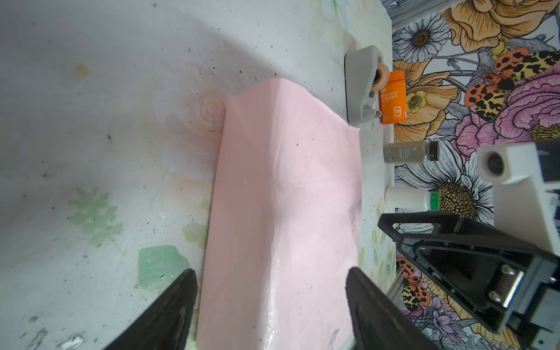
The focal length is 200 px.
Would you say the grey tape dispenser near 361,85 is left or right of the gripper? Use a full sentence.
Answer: Horizontally, the grey tape dispenser near 361,85 is offset from the gripper to the right.
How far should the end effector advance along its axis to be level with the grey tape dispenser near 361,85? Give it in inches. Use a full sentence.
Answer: Along the tool axis, the grey tape dispenser near 361,85 sits beyond the tool tip by 11.9 inches.
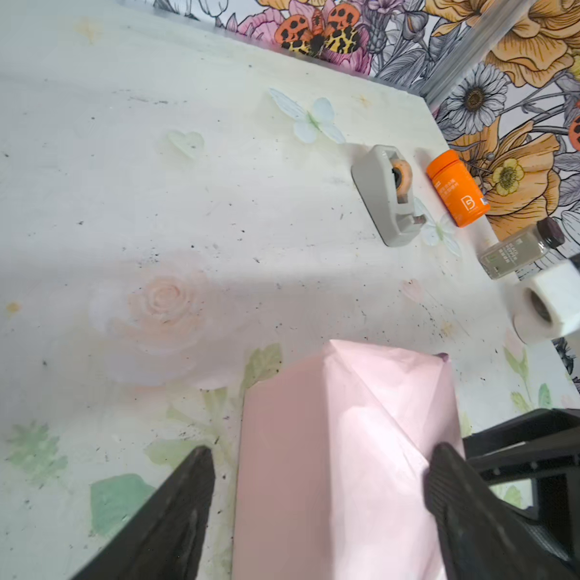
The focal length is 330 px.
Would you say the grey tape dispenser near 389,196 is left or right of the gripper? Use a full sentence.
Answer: Horizontally, the grey tape dispenser near 389,196 is offset from the gripper to the right.
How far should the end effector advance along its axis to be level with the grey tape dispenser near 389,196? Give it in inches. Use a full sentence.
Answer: Along the tool axis, the grey tape dispenser near 389,196 sits beyond the tool tip by 13.6 inches.
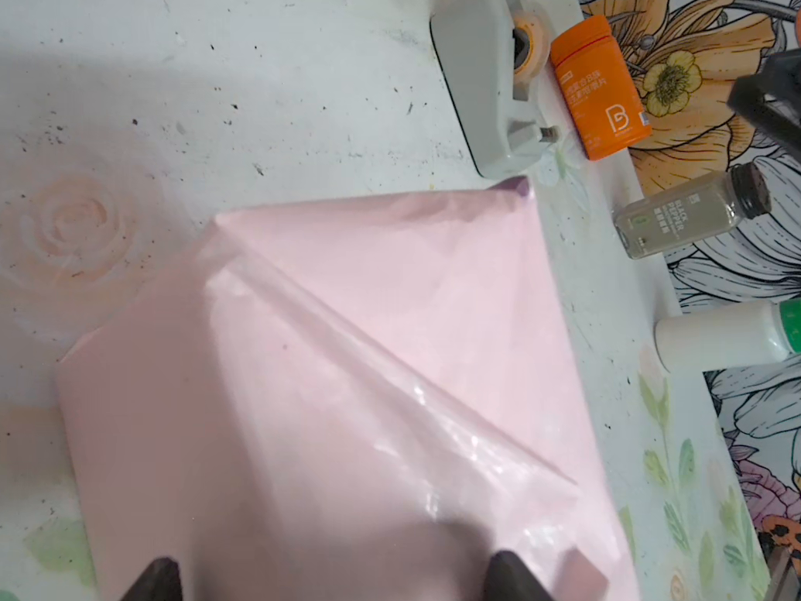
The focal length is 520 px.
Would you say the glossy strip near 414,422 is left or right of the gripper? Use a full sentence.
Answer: Horizontally, the glossy strip near 414,422 is offset from the gripper to the right.
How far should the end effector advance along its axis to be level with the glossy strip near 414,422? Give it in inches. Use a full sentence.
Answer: Along the tool axis, the glossy strip near 414,422 sits beyond the tool tip by 0.3 inches.
